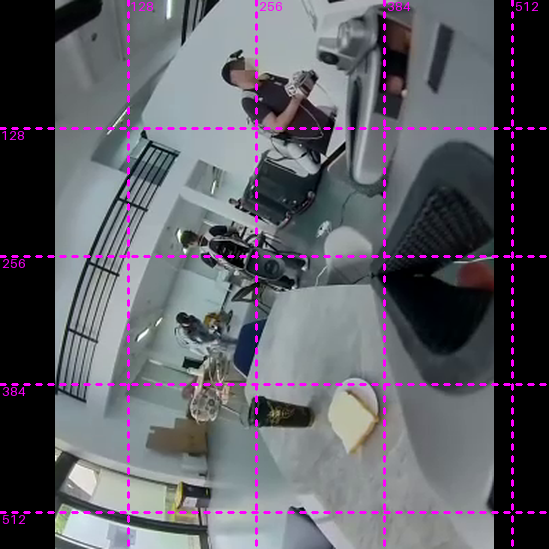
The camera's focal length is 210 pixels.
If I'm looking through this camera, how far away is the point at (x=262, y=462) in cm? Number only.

180

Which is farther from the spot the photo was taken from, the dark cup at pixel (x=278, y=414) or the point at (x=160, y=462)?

point at (x=160, y=462)

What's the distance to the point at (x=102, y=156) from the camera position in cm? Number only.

342

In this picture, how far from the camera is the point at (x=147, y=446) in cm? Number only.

281

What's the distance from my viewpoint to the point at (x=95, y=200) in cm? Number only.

332

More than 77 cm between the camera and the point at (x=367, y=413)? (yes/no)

no

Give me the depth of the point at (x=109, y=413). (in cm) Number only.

308

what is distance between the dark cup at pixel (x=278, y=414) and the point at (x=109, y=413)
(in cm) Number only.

495

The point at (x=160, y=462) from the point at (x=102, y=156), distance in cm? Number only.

627

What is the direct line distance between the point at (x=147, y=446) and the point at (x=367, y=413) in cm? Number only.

457

